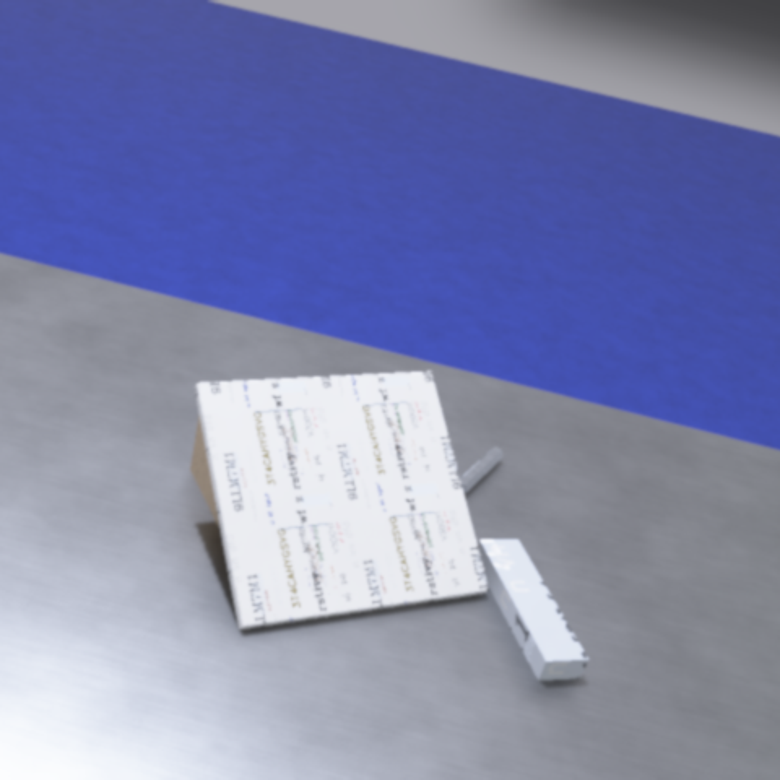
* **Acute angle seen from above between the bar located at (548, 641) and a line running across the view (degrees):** 73
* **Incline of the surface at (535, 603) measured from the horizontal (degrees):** 0
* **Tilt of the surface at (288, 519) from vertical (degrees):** 56
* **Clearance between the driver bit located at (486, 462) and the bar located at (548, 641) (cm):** 5.1
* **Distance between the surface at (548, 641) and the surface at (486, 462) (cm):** 14.9
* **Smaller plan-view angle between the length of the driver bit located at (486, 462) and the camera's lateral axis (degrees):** 60
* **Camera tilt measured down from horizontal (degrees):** 30
